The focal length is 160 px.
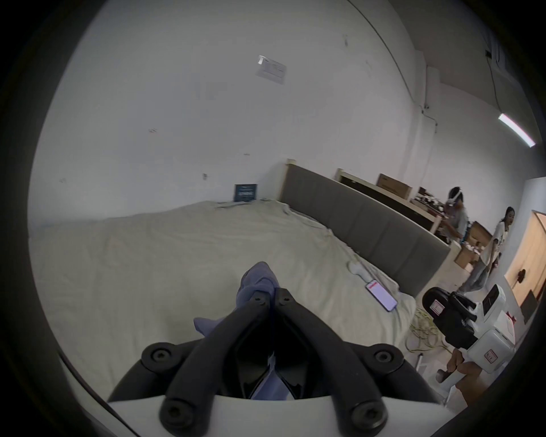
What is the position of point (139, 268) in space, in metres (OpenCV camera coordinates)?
(-0.482, 0.178, 0.433)

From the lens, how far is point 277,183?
1.318 metres

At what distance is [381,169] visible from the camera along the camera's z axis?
2443 millimetres

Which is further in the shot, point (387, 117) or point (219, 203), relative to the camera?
point (387, 117)

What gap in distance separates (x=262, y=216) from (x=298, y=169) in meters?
0.421

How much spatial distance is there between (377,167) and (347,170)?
99.5 cm

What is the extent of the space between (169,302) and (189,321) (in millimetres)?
90

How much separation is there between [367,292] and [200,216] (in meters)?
0.914

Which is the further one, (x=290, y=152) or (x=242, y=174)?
(x=290, y=152)

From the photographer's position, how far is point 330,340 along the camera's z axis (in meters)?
0.054

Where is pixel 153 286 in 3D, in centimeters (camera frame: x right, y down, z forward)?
(-38.7, 21.7, 39.8)

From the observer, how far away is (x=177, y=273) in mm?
476

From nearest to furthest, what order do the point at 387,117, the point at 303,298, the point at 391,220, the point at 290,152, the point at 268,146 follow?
the point at 303,298, the point at 391,220, the point at 268,146, the point at 290,152, the point at 387,117

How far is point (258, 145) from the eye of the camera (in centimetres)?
104.8

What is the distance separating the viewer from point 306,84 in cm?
95.8

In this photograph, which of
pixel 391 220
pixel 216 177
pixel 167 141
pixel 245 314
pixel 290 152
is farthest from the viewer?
pixel 290 152

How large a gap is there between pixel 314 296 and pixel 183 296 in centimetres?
43.7

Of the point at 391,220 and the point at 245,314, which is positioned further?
the point at 391,220

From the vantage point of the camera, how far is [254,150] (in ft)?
3.437

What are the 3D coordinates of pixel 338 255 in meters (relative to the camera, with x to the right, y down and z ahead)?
(0.320, 0.178, 0.742)

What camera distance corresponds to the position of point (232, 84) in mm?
726

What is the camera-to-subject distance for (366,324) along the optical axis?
0.432 meters

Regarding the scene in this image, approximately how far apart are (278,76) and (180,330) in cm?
140.5
